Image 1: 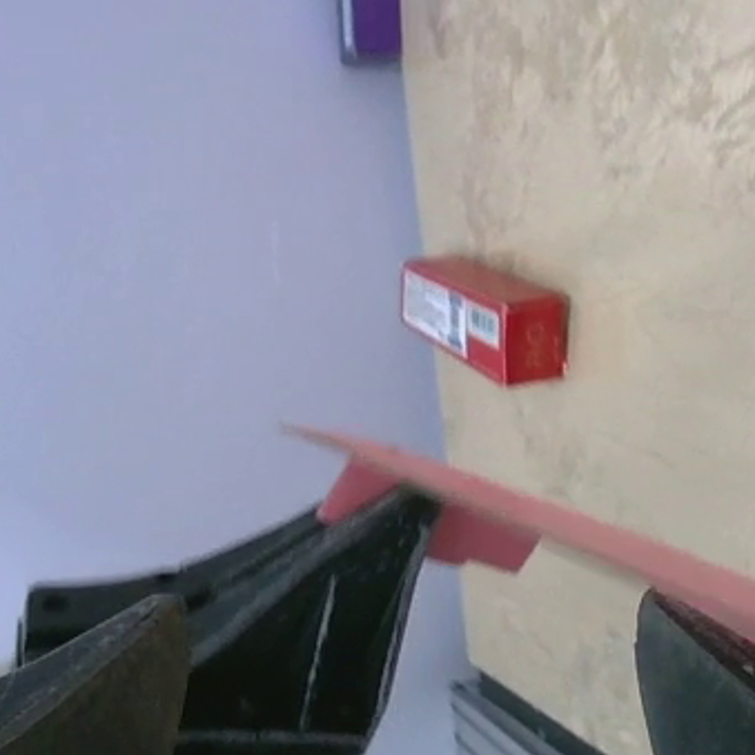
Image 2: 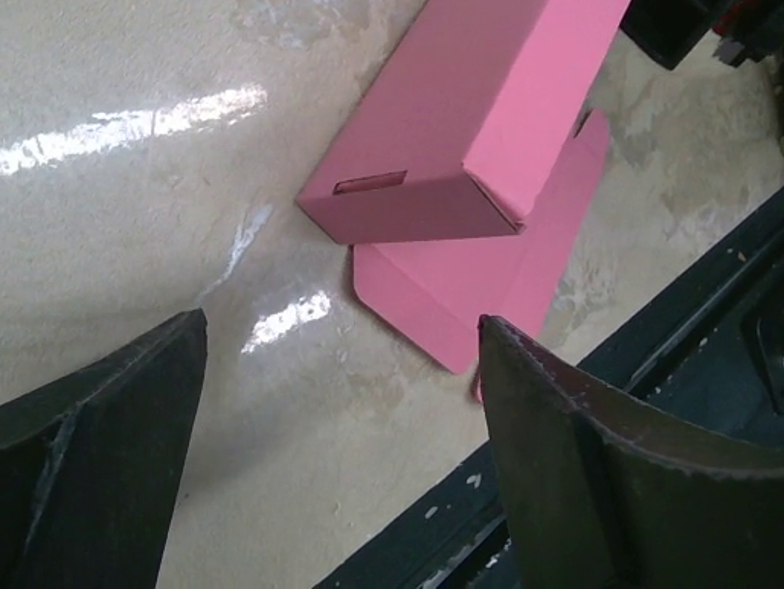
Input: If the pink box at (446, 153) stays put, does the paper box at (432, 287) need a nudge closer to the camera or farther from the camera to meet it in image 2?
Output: closer
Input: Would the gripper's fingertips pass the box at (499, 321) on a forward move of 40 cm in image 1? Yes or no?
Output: yes
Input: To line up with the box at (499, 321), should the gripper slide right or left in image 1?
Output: right
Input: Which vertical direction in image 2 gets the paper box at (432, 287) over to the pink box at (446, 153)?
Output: up
